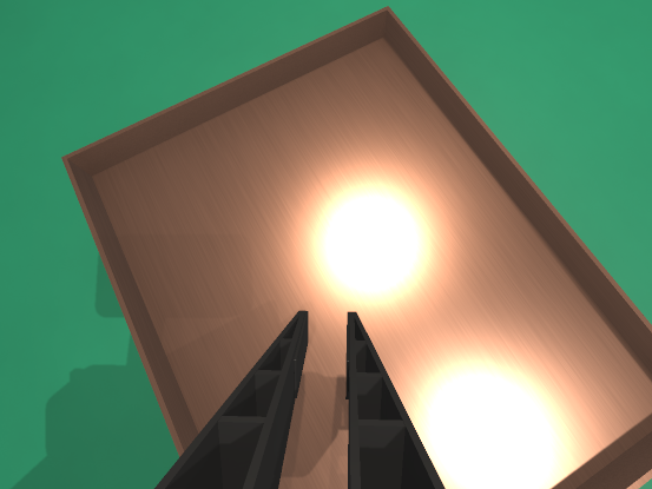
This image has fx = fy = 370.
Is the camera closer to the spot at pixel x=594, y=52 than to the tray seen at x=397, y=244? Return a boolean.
false

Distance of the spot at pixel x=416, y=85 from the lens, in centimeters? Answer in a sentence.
The distance between the lens and the spot at pixel x=416, y=85 is 24.7 cm.

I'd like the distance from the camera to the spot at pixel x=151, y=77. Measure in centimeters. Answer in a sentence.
Seen from the camera, the spot at pixel x=151, y=77 lies at a depth of 26.4 cm.

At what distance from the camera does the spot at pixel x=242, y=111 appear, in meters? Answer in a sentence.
In this image, the depth of the spot at pixel x=242, y=111 is roughly 0.248 m.

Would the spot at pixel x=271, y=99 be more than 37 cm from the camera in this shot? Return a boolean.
false

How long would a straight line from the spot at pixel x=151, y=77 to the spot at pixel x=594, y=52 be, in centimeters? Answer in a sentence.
Taking depth into account, the spot at pixel x=151, y=77 and the spot at pixel x=594, y=52 are 31.0 cm apart.

